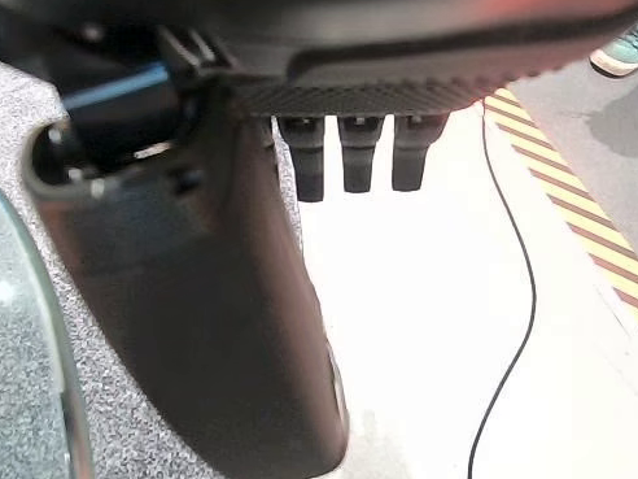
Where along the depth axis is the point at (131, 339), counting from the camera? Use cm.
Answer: 4.9 centimeters.
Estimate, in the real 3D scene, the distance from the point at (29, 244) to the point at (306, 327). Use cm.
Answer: 15.7 centimeters.
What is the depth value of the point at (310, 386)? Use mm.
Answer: 68 millimeters.
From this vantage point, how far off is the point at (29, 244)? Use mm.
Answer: 166 millimeters.
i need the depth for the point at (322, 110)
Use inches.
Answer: 2.6 inches.
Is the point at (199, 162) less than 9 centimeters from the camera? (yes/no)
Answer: Yes.
